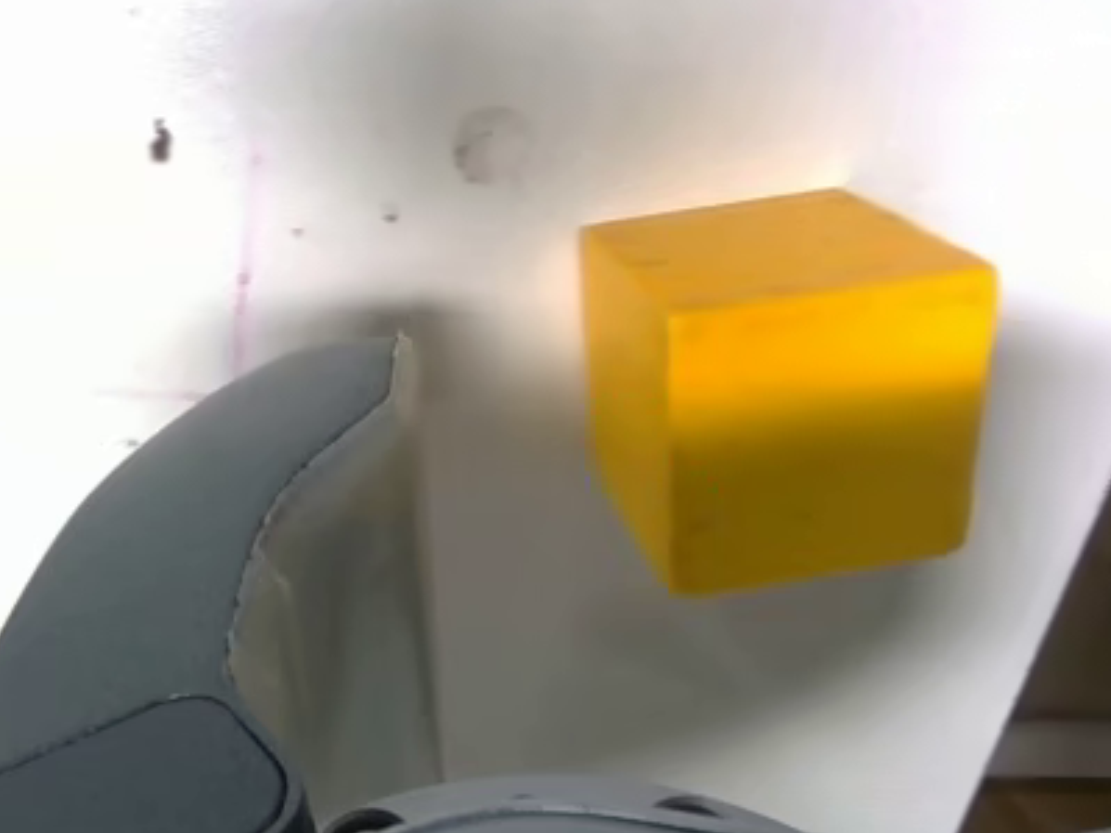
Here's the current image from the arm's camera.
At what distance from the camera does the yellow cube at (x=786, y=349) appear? about 130 mm
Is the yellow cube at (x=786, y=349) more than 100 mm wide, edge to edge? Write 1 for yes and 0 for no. 0
